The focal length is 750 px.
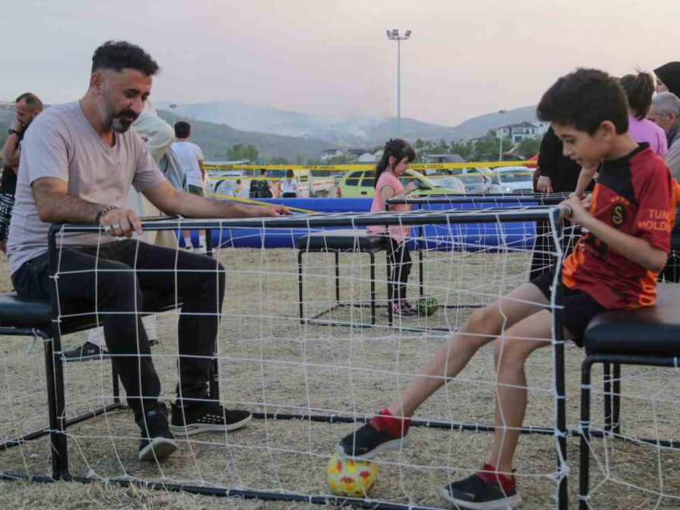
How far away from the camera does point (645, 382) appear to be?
3.69m

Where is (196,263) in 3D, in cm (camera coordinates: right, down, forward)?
(-58, 3, 307)

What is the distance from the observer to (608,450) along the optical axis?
2815 mm

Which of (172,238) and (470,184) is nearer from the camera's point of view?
(172,238)

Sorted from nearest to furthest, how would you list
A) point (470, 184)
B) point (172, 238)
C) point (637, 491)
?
1. point (637, 491)
2. point (172, 238)
3. point (470, 184)

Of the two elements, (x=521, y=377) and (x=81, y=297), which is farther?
(x=81, y=297)

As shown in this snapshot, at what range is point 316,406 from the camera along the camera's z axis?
3.50 m

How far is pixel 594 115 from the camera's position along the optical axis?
7.07 feet

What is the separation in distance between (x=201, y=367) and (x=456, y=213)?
141cm

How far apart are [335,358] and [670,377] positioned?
1882mm

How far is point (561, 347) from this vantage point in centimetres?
200

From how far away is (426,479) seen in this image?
2.57m

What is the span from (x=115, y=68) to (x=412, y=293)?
4.33 meters

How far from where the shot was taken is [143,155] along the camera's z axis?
3321 millimetres

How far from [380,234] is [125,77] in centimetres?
283

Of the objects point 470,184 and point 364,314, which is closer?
point 364,314

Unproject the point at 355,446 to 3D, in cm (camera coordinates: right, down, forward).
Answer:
(5, 60, 237)

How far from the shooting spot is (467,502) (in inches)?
89.4

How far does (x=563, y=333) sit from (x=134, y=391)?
5.03 feet

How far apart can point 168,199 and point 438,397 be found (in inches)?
61.2

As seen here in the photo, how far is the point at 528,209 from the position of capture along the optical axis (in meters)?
2.24

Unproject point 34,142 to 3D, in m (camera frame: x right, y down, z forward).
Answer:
(-1.15, -0.42, 2.85)

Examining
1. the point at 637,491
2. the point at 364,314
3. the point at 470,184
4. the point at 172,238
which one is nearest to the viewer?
the point at 637,491
